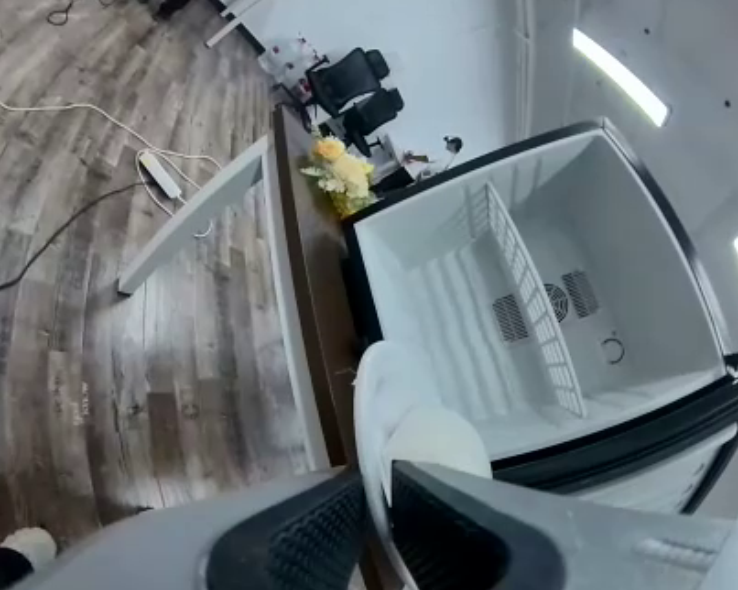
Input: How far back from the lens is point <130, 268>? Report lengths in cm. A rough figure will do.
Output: roughly 70 cm
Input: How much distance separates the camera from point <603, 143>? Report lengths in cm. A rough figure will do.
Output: roughly 32 cm
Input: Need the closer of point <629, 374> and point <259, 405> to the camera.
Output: point <629, 374>
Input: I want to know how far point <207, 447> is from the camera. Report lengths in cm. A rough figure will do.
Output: roughly 81 cm
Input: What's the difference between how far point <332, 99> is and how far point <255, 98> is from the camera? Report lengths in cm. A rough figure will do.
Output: roughly 86 cm
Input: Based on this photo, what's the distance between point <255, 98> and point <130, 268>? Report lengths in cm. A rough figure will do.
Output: roughly 217 cm
